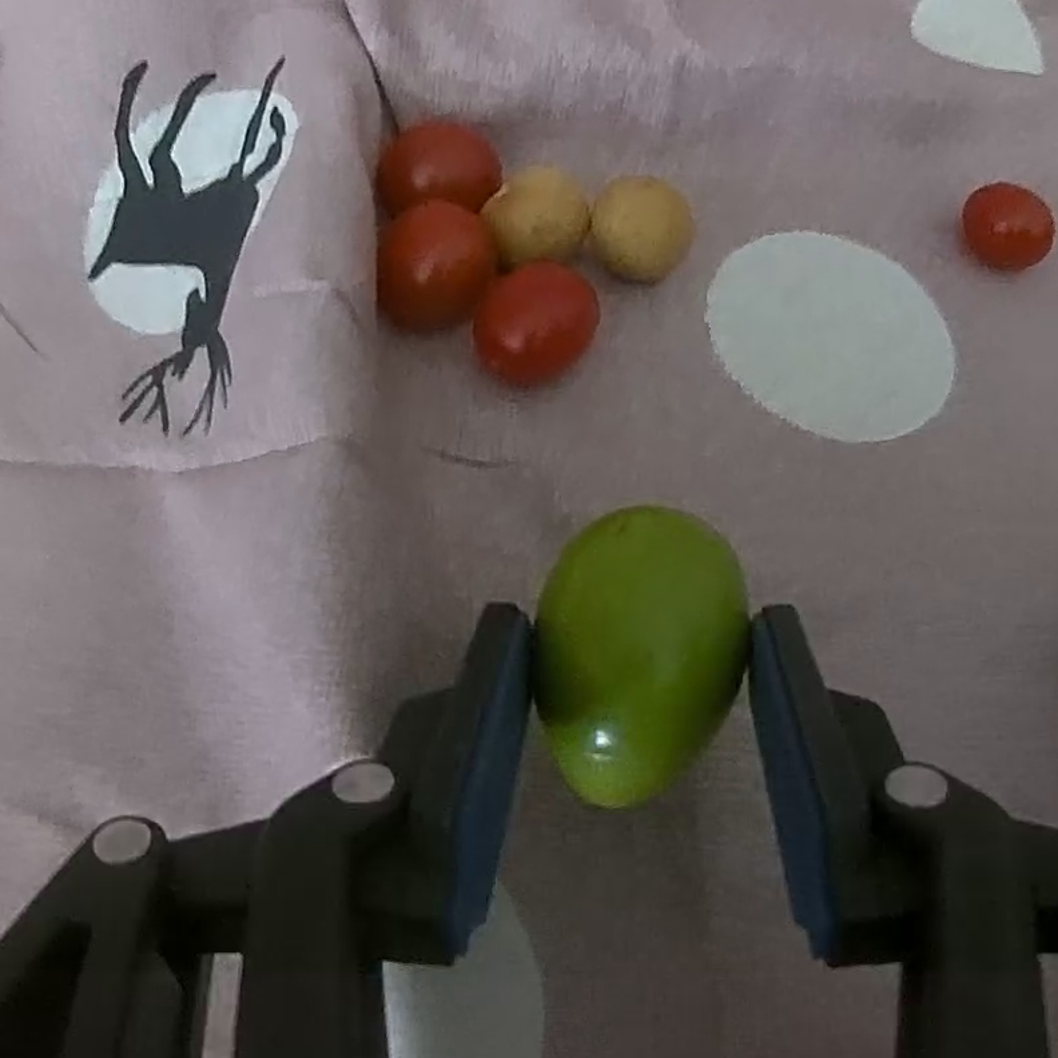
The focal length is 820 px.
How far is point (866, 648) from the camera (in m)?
0.162
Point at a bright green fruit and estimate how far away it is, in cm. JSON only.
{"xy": [641, 655], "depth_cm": 10.9}
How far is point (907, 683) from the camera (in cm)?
15.8
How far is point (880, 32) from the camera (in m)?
0.268
